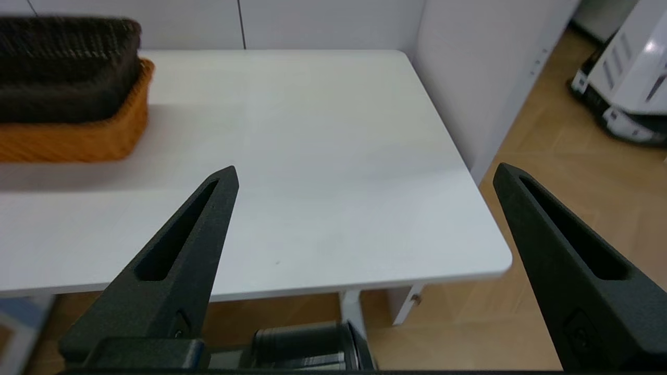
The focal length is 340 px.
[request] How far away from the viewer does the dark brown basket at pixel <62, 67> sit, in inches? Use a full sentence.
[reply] Looking through the camera, the dark brown basket at pixel <62, 67> is about 22.0 inches away.
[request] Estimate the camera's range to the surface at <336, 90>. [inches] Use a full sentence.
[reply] The distance from the camera to the surface at <336, 90> is 28.5 inches.
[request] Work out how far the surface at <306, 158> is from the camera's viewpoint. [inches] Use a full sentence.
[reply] The surface at <306, 158> lies at roughly 22.2 inches from the camera.
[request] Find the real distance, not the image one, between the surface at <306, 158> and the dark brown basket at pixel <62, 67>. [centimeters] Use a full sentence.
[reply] From the surface at <306, 158> to the dark brown basket at pixel <62, 67> it is 43.4 centimeters.
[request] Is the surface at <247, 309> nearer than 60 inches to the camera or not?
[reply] Yes.
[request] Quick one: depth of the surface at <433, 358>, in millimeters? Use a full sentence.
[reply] Measured from the camera, the surface at <433, 358> is 965 millimeters away.
